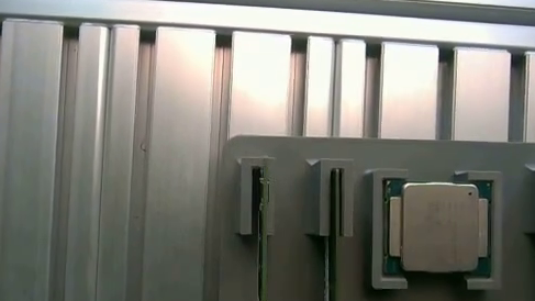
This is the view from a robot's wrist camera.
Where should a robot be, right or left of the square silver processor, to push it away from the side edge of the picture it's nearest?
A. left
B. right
B.
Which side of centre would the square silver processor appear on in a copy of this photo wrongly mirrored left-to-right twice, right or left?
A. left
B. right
B.
